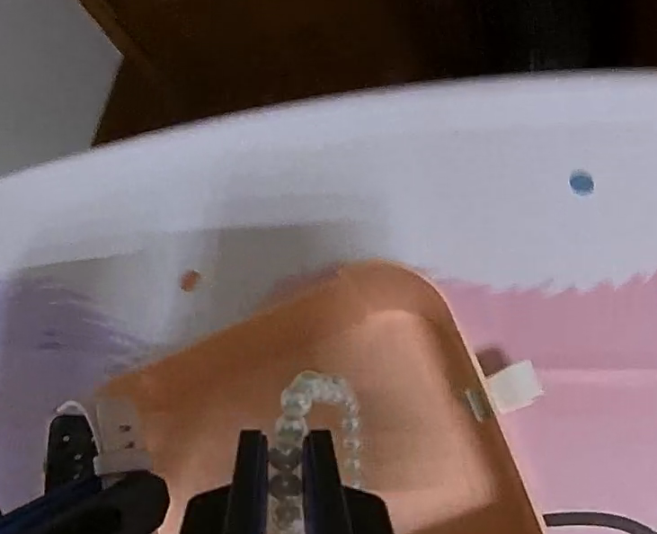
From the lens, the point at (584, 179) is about 0.254 m away.
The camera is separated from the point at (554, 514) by 0.193 m.
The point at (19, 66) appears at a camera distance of 1.057 m.
